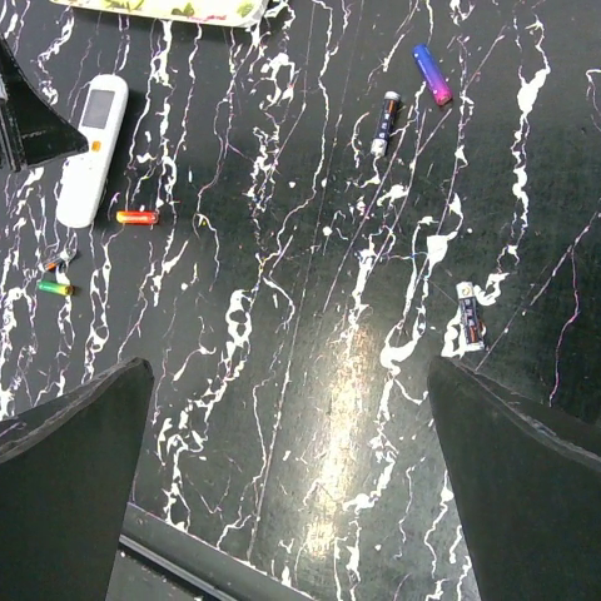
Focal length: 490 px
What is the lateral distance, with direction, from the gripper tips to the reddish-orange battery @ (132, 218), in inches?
Should be 5.6 inches left.

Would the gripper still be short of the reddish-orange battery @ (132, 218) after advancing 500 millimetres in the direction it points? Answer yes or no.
No

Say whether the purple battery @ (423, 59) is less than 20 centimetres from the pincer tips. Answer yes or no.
No

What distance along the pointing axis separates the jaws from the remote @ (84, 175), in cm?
30.3 centimetres forward.

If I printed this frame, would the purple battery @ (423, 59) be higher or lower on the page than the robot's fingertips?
The purple battery @ (423, 59) is higher in the frame.

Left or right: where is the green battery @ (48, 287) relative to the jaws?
Hmm, left.

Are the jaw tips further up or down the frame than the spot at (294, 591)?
The jaw tips are further up in the frame.

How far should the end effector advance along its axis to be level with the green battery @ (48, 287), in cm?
Roughly 24.8 centimetres.

